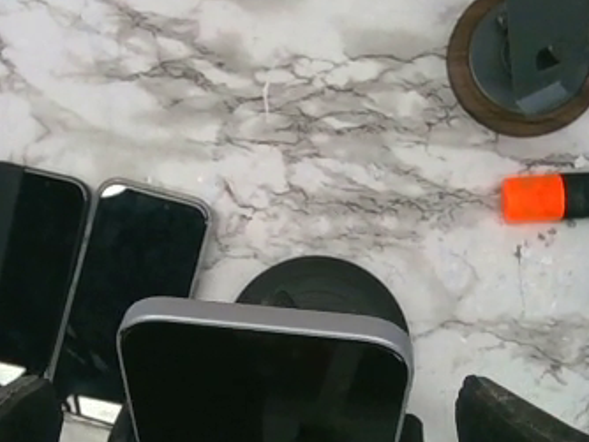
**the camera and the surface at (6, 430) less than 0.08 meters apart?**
Nope

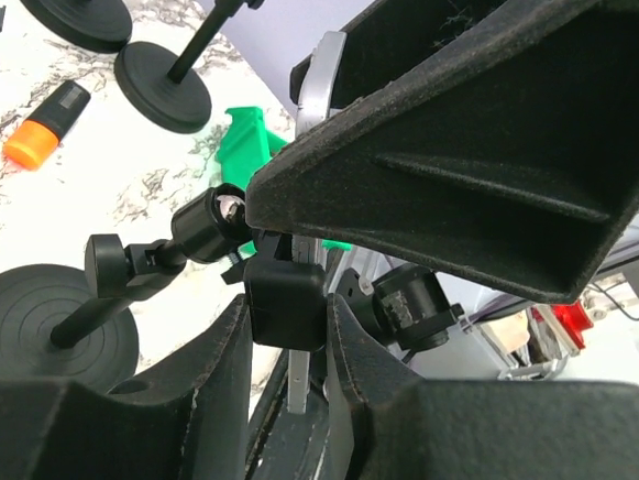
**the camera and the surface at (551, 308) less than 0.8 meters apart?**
Nope

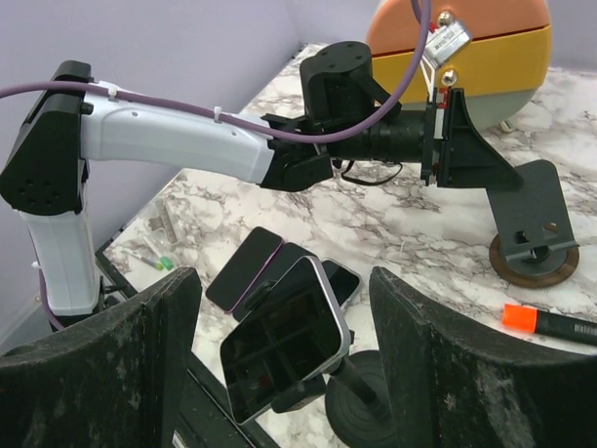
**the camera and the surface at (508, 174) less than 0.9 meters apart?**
Yep

